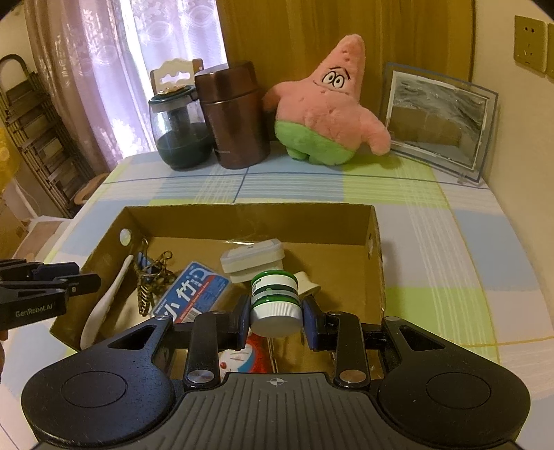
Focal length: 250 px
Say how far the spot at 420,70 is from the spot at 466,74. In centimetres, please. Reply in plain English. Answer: Measured in 3D, the distance from the spot at 420,70 to the spot at 466,74 is 13.3 cm.
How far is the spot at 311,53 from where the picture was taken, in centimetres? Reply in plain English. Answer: From the viewpoint of this photo, the spot at 311,53 is 39.5 cm away.
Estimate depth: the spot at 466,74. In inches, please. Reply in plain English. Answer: The camera sees the spot at 466,74 at a depth of 13.5 in.
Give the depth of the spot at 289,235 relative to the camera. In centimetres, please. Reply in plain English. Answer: Along the camera's viewing axis, the spot at 289,235 is 32.3 cm out.
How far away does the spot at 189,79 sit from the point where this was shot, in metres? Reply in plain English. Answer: The distance between the lens and the spot at 189,79 is 0.968 m.
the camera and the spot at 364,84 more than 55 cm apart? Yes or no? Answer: no
